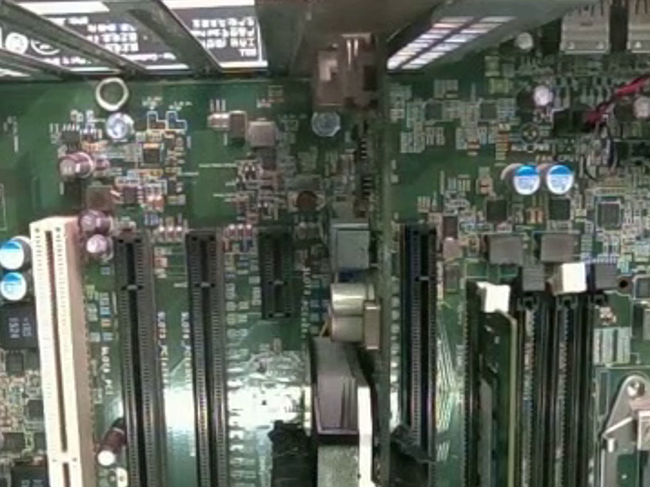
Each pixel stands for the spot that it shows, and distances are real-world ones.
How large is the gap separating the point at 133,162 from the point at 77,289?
1.55 inches

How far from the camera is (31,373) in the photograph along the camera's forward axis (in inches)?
8.21

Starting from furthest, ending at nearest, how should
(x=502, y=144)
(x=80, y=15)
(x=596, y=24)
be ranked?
(x=502, y=144), (x=596, y=24), (x=80, y=15)

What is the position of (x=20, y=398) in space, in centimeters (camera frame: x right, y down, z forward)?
(-9.0, 4.6, 20.9)

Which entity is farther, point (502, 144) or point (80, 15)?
point (502, 144)

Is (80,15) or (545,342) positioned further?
(545,342)

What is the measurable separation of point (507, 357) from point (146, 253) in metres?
0.103

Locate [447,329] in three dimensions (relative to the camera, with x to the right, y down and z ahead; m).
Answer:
(0.036, 0.025, 0.213)

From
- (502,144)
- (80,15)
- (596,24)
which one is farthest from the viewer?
(502,144)

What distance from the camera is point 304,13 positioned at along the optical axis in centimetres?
11.0

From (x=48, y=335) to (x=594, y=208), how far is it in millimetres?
161

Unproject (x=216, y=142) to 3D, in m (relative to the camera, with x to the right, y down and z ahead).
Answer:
(-0.031, -0.029, 0.203)

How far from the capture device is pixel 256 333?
211mm

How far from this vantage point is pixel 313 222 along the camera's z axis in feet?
0.680

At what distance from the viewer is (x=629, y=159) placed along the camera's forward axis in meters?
0.209

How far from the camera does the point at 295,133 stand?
0.204 metres

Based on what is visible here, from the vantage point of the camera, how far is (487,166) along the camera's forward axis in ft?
0.682

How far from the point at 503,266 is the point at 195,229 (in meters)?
0.091

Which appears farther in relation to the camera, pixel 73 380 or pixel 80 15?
pixel 73 380

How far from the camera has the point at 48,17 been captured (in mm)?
107

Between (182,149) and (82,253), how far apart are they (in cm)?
4.1

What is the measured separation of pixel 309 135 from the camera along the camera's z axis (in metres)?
0.204

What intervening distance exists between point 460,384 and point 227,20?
0.135m
